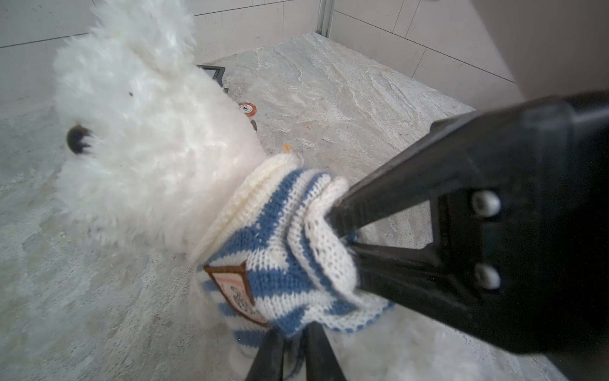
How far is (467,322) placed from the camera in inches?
2.70

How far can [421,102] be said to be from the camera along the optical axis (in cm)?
45.7

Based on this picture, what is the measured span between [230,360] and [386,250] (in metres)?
0.162

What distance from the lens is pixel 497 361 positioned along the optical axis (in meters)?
0.197

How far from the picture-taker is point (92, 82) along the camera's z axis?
95mm

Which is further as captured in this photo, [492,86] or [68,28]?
[492,86]

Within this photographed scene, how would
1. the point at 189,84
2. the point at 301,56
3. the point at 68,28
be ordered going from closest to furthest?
the point at 189,84, the point at 68,28, the point at 301,56

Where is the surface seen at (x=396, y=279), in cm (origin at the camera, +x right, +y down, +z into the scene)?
(3.7, 2.6, 7.7)

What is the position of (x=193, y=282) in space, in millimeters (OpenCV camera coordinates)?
(-102, 75, 214)

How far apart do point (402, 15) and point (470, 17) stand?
5.82 inches

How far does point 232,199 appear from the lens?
91mm

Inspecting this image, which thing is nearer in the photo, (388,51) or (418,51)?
(418,51)

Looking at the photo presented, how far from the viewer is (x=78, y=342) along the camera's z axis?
0.180 m

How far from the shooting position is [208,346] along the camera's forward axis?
186 mm

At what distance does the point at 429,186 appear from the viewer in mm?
62

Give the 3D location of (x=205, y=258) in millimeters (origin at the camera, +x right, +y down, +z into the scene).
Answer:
(-42, 25, 101)

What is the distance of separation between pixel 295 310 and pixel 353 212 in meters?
0.040

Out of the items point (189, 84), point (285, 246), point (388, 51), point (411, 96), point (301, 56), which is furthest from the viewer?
point (388, 51)

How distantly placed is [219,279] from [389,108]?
460mm

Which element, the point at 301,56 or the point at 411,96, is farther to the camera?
the point at 301,56

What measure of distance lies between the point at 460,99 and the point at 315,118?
15.91 inches

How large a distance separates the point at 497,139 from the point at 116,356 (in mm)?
270

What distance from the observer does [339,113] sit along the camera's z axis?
0.407 metres
